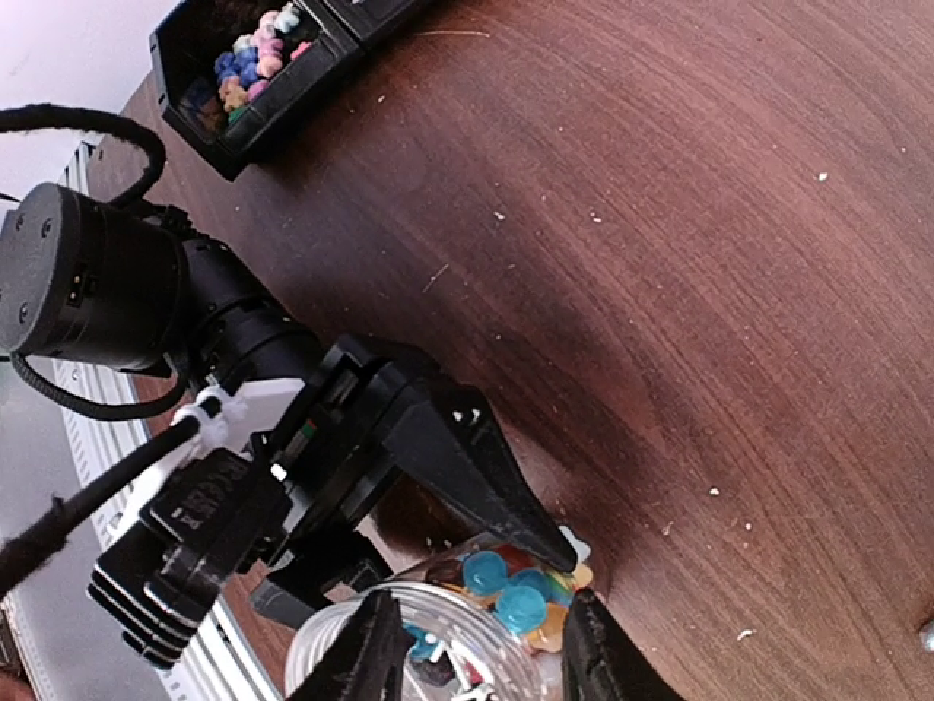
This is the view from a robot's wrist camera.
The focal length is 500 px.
How far do the fingertips need to slide left or right to match up with the jar?
Answer:
Right 1.0 centimetres.
How far do the fingertips need to slide left or right to match up with the black three-part tray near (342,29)?
[A] left 8.1 centimetres
[B] right 8.1 centimetres
Answer:
A
Could you estimate how far the jar is from the camera?
[A] 25.1 centimetres
[B] 12.9 centimetres
[C] 48.7 centimetres
Answer:
B
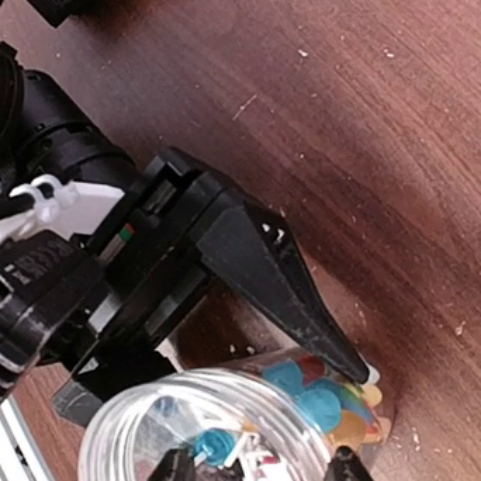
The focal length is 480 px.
Could you estimate how far the jar is from the camera?
[A] 24.9 centimetres
[B] 10.5 centimetres
[C] 6.8 centimetres
[D] 16.2 centimetres
Answer:
B
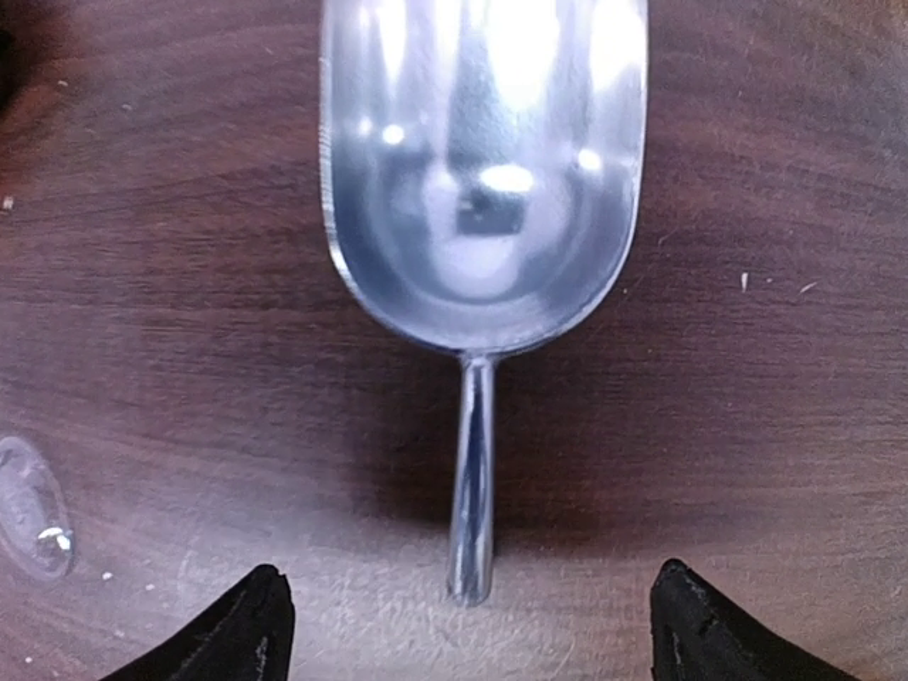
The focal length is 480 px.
Could you estimate how far the shiny metal scoop is from the camera?
[A] 19.6 centimetres
[B] 10.6 centimetres
[C] 5.7 centimetres
Answer:
B
